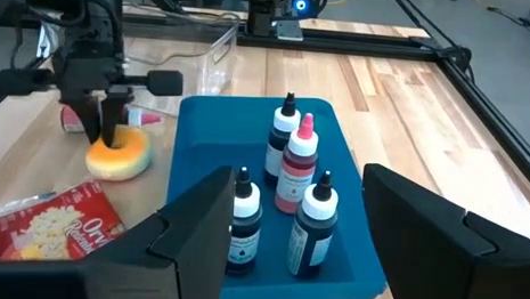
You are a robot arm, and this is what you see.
(1) Using the small bottle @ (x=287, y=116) as the anchor, say whether the popcorn packet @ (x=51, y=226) is right or left of it in the image.
a. left
b. right
Solution: a
(2) Up or down: where is the popcorn packet in the image relative to the small bottle?
a. up
b. down
Solution: b
